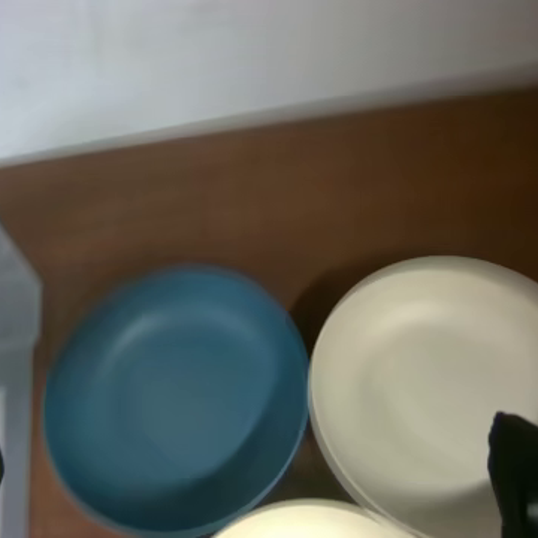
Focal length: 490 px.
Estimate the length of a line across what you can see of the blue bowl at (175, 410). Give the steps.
Physical span ≈ 20.0 cm
Edge pixels: (80, 502), (277, 304)
Span in the image = √((277 − 80)² + (502 − 304)²) = 279 px
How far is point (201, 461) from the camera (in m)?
0.38
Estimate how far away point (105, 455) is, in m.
0.38
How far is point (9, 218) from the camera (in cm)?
53.0
